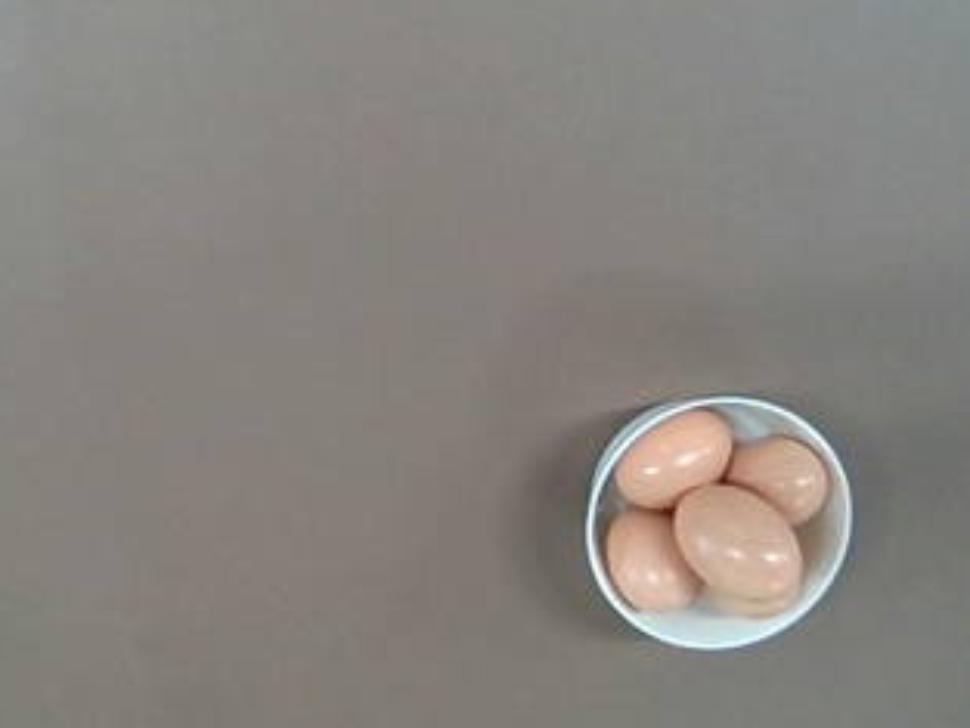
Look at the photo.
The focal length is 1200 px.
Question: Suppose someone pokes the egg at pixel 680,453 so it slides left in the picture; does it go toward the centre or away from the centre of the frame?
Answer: toward the centre

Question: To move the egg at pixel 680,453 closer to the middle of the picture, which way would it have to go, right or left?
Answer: left

